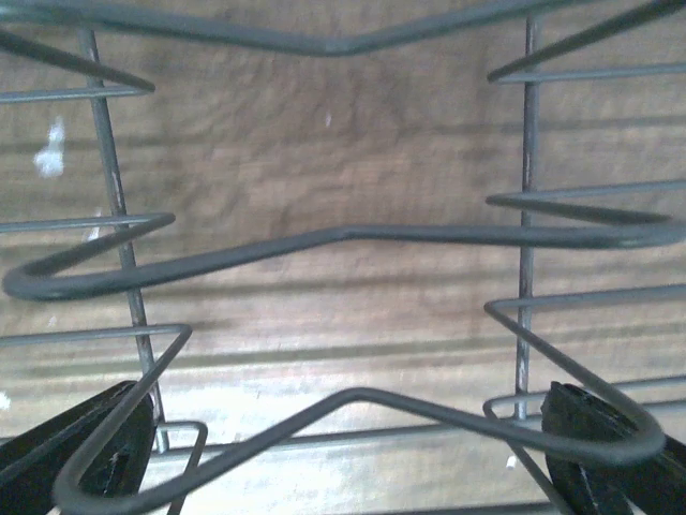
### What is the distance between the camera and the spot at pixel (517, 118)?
The depth of the spot at pixel (517, 118) is 5.1 inches.

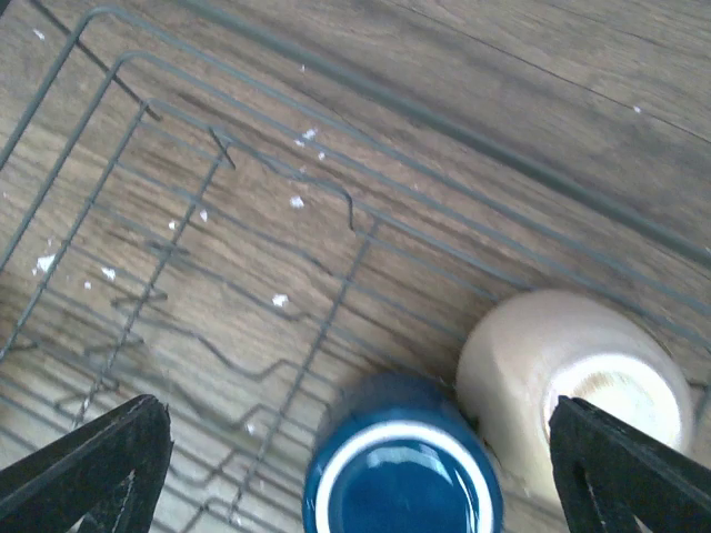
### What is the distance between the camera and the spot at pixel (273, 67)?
The depth of the spot at pixel (273, 67) is 11.9 inches.

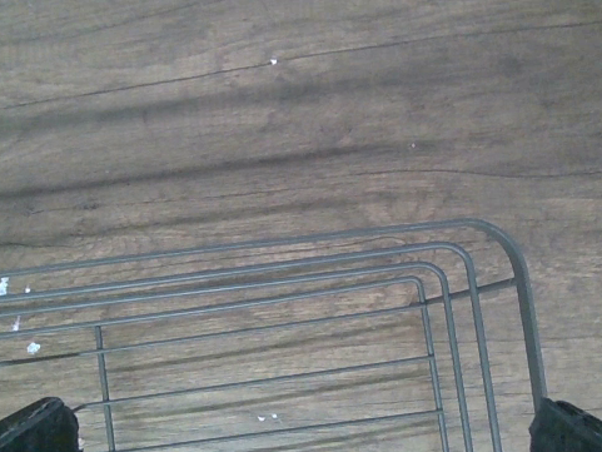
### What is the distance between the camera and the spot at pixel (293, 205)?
The depth of the spot at pixel (293, 205) is 12.2 inches.

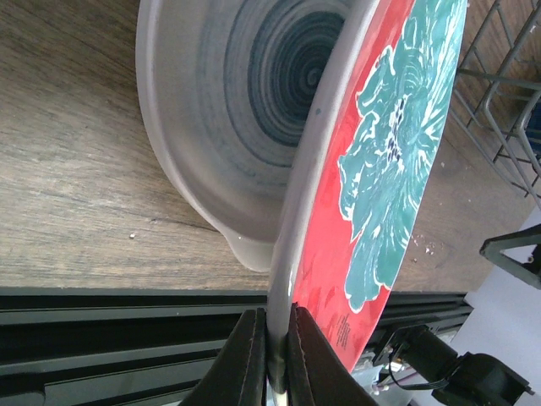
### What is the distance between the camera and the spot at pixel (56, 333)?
The depth of the spot at pixel (56, 333) is 6.8 inches.

